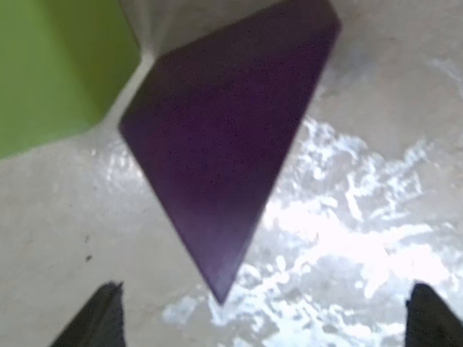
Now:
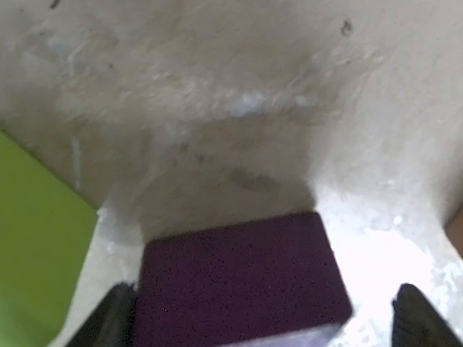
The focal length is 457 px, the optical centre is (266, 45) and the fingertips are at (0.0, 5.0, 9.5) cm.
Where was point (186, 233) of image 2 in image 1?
[227, 30]
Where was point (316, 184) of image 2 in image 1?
out of view
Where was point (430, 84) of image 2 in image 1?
out of view
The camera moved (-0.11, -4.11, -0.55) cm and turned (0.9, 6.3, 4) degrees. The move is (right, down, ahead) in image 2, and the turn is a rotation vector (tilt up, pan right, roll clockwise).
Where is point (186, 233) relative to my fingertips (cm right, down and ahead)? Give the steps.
Same point in image 1: (227, 30)
Lens distortion: small
With the camera's turn undone = (227, 30) rotated by (-0.9, -6.3, -4) degrees = (175, 42)
Shift in y = 42 − 233 = -191 px
Pixels from centre = 42 − 45 = -3 px
Depth = (focal length × move down − pixels from centre × move ahead) ÷ shift = (457 × (-4.11) − (-3) × (-0.55)) ÷ (-191) = (-1878.27 − 1.65) ÷ (-191) = -1879.92 ÷ (-191) = 9.8 cm
Right of the camera ≈ -1.7 cm
Down from the camera ≈ 3.8 cm
From the fingertips = (right, down, depth) − fingertips = (-1.7, 3.8, 9.8) − (0.0, 5.0, 9.5) = (-1.7, -1.2, 0.3) cm
Would the fingertips close on that exact spot? maybe
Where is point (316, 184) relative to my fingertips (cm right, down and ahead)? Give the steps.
Same point in image 1: out of view, so can't triangulate
Depth by eye ≈ 10.6 cm
Right of the camera ≈ 1.2 cm
Down from the camera ≈ 3.0 cm
From the fingertips = (right, down, depth) − fingertips = (1.2, 3.0, 10.6) − (0.0, 5.0, 9.5) = (1.2, -2.0, 1.1) cm
Would the fingertips close on that exact spot? no
